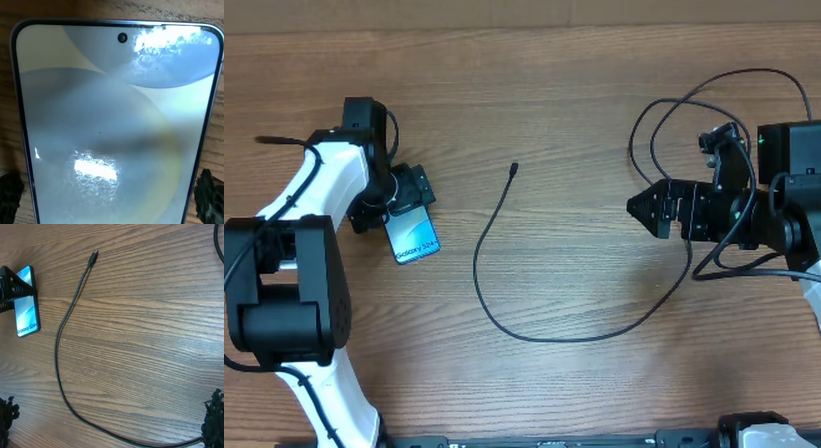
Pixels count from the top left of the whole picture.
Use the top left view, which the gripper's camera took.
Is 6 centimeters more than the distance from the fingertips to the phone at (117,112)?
yes
